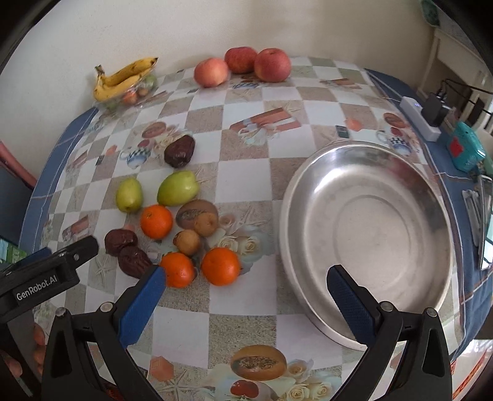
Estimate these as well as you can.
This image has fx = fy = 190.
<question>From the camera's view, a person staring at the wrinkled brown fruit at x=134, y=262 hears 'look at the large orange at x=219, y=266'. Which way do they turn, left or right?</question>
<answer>Right</answer>
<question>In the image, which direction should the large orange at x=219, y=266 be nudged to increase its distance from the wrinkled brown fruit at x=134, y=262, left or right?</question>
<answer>Right</answer>
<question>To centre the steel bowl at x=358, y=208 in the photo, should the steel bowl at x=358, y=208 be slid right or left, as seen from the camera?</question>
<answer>Left</answer>
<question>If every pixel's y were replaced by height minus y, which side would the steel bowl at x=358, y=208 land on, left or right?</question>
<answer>Right</answer>
